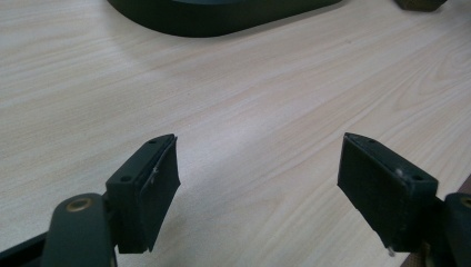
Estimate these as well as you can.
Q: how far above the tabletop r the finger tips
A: 3.9cm
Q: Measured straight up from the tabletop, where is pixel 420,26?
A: 0.0cm
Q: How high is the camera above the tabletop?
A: 13.8cm
